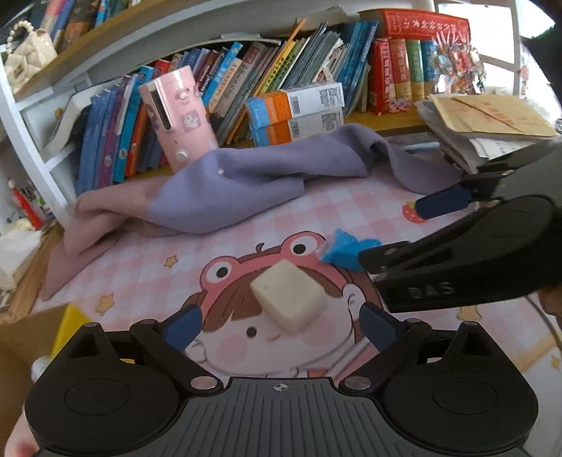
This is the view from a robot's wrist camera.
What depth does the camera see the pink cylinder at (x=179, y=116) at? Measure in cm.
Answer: 31.1 centimeters
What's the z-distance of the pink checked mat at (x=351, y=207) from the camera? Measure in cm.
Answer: 30.7 centimeters
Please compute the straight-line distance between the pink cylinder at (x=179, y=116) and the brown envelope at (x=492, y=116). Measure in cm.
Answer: 42.1 centimeters
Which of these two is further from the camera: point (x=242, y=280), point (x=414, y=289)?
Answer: point (x=242, y=280)
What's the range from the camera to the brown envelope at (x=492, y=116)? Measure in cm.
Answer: 22.8 centimeters
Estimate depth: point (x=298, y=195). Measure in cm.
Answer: 33.8 centimeters
